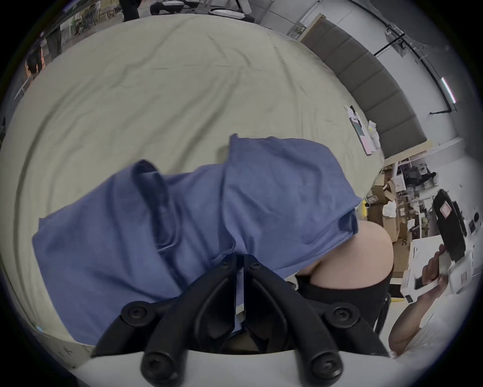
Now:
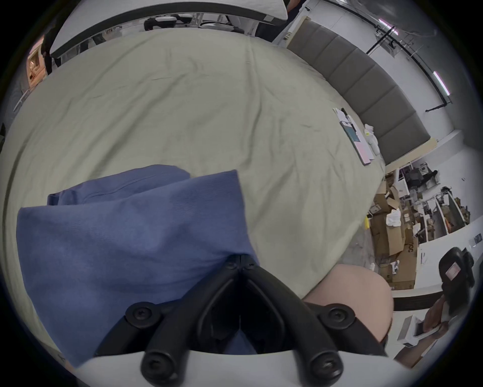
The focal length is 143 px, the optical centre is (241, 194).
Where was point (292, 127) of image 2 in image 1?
[321, 121]
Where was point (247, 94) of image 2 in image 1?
[290, 91]
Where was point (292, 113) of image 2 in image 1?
[319, 110]
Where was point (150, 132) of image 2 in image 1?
[239, 111]
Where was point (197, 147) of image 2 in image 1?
[273, 128]
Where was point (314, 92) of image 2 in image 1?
[330, 90]
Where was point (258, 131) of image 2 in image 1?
[303, 122]
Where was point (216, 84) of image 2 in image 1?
[269, 80]
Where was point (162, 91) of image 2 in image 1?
[232, 78]
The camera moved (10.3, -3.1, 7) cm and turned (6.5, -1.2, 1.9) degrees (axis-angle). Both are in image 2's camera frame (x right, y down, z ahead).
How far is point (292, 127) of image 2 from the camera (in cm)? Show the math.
Match in image 1: (321, 121)
Lens distortion: too large to triangulate
Depth ≈ 23.0 cm
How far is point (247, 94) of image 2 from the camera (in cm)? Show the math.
Match in image 1: (290, 91)
Lens distortion: too large to triangulate
Depth ≈ 21.9 cm
